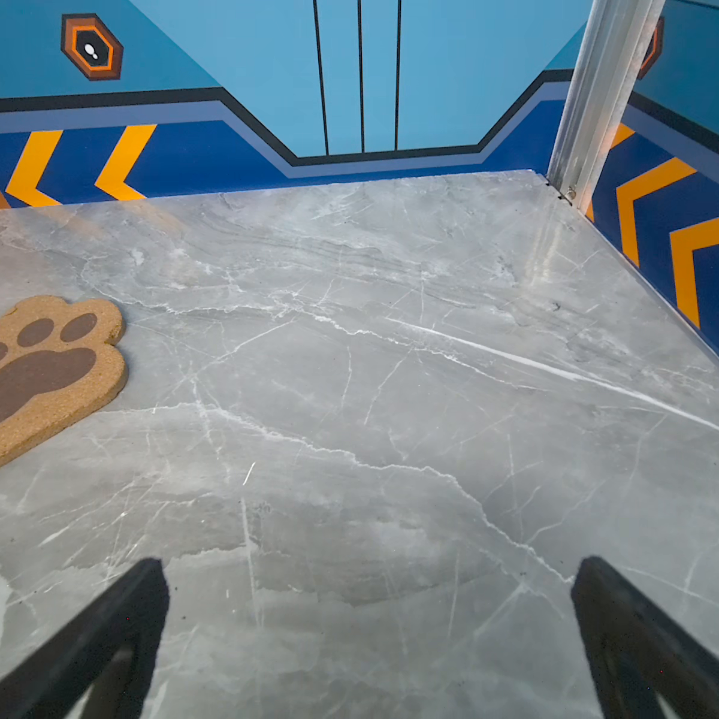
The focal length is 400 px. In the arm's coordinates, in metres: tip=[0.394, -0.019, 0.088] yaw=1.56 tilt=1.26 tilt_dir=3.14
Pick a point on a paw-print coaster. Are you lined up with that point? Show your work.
Paw-print coaster: pixel (24, 372)
Where the gripper would land if lowered straight down: (373, 655)
Offset right in the image: about -0.204 m
Offset up in the image: about 0.128 m
Image right, in the arm's axes = (cos(yaw), sin(yaw)) = (cos(1.56), sin(1.56)) = (0.011, 1.000)
Image up, in the arm's axes = (-sin(yaw), cos(yaw)) = (-1.000, 0.011)
Move = offset right * image right + offset up * image up = -0.204 * (0.011, 1.000) + 0.128 * (-1.000, 0.011) = (-0.130, -0.203) m
Goal = tip + move = (0.394, -0.019) + (-0.130, -0.203) = (0.264, -0.222) m
Distance to move = sqrt((-0.130)^2 + (-0.203)^2) = 0.241 m
Lined up (within 0.02 m)? 0.241 >= 0.02, so no
